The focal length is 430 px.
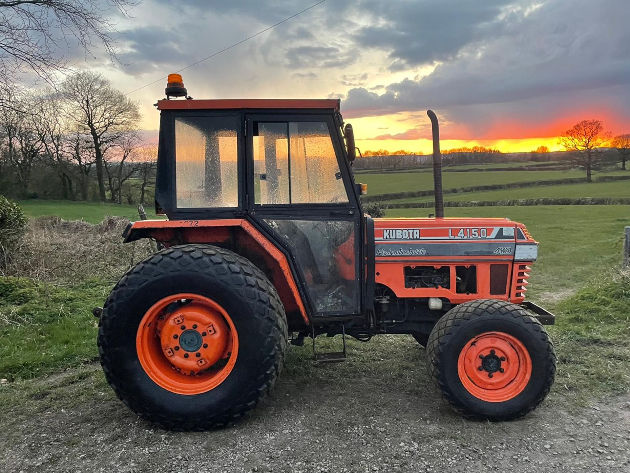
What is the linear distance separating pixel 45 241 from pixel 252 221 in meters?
8.66

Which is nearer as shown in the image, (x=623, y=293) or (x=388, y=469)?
(x=388, y=469)

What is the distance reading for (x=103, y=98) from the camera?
3303 centimetres

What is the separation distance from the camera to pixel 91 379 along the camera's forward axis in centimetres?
409

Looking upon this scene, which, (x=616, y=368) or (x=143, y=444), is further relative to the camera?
(x=616, y=368)

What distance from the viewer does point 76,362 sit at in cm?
454

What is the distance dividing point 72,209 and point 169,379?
27.6 metres

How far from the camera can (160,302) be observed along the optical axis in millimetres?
3104

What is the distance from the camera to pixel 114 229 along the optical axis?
1366 centimetres

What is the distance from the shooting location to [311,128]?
11.2 feet

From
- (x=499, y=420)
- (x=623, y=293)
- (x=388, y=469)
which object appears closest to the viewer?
(x=388, y=469)

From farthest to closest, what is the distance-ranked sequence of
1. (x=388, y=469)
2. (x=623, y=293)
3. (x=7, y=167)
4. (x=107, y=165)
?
(x=107, y=165), (x=7, y=167), (x=623, y=293), (x=388, y=469)

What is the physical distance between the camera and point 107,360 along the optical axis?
3.12 m

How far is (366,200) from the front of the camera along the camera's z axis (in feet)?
88.7

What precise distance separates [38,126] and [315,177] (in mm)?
30403

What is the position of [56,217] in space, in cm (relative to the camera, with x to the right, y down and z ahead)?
(-1013, -73, 1684)

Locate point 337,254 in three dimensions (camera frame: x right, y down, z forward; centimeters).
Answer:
(19, 14, 349)

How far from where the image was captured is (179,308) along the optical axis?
10.6 ft

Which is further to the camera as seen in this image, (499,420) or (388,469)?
(499,420)

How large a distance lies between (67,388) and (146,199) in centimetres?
3582

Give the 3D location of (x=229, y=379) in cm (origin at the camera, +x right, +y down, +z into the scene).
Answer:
(-62, 104, 313)

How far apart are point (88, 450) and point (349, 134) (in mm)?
2916

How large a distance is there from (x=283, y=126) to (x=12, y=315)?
4968 mm
